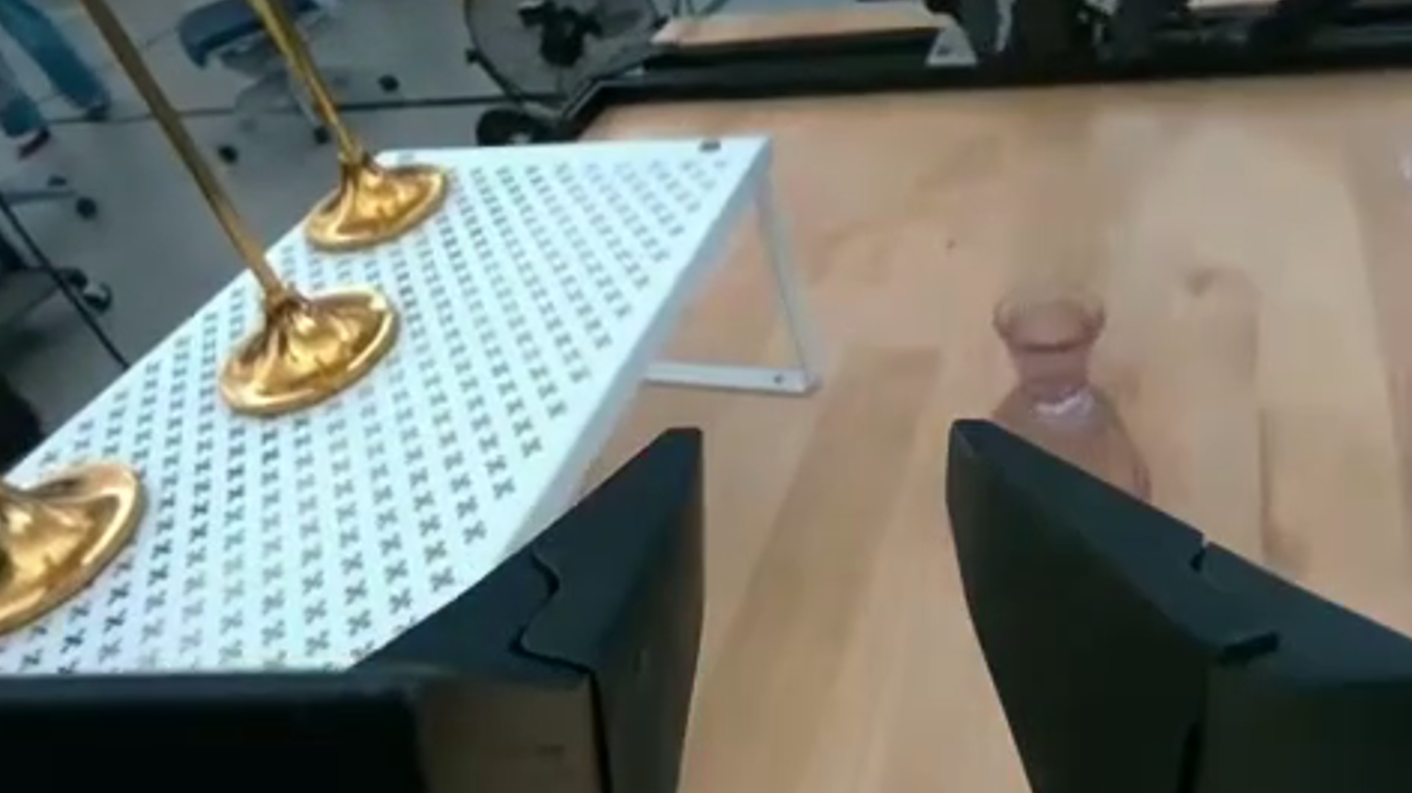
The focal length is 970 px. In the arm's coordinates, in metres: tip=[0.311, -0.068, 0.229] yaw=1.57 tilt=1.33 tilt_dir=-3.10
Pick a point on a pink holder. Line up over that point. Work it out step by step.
Pink holder: at (1054, 366)
Spot straight below the gripper: below the image
Gap right in the image ≈ 0.080 m
Gap up in the image ≈ 0.186 m
Image right, in the arm's axes = (cos(yaw), sin(yaw)) = (cos(1.57), sin(1.57)) = (0.001, 1.000)
Image up, in the arm's axes = (-sin(yaw), cos(yaw)) = (-1.000, 0.001)
Move = gap right · image right + gap up · image up = 0.080 · (0.001, 1.000) + 0.186 · (-1.000, 0.001) = (-0.186, 0.080) m
Target = tip + move = (0.311, -0.068) + (-0.186, 0.080) = (0.125, 0.012) m
Distance to move = √((-0.186)² + 0.080²) = 0.202 m
Lined up already (within 0.02 m)? 0.202 ≥ 0.02, so no
